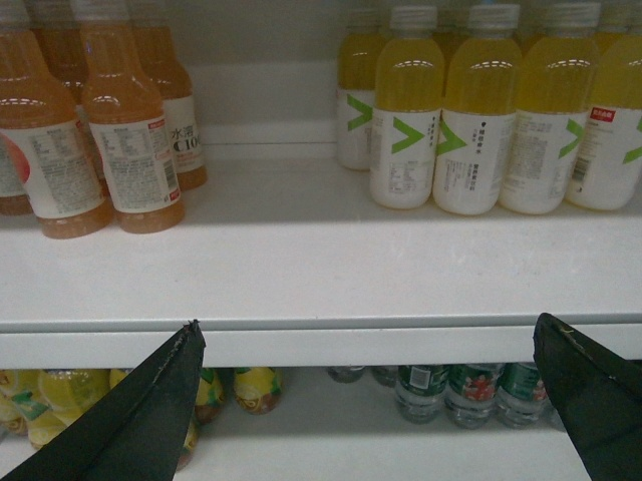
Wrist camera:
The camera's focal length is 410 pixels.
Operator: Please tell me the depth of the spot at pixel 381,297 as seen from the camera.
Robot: 303 millimetres or so.
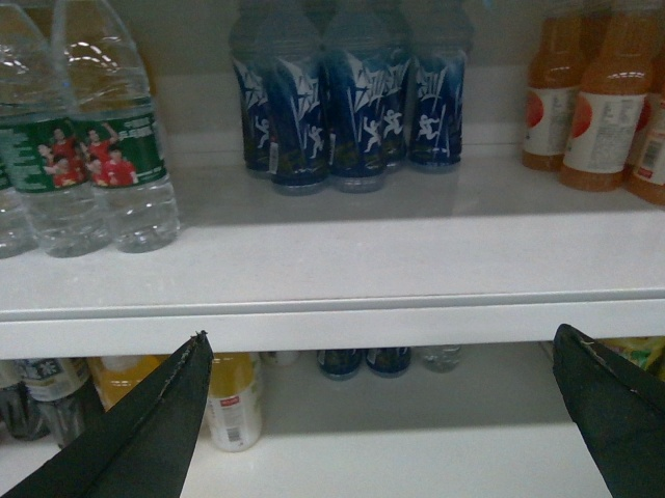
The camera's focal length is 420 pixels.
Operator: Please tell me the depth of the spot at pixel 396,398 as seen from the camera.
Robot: 601 millimetres or so.
